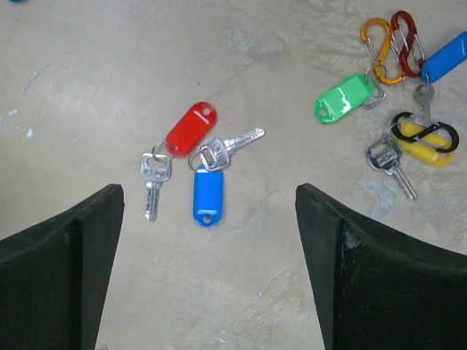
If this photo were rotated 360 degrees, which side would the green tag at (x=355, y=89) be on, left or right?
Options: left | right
right
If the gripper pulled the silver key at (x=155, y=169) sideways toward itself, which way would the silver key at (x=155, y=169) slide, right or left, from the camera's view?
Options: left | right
right
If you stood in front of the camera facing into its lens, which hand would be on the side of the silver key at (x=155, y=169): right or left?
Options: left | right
right
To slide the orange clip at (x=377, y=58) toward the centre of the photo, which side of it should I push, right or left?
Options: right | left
right
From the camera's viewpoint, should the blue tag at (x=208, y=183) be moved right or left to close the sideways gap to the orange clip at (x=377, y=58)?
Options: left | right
right
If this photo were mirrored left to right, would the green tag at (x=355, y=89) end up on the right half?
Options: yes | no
no
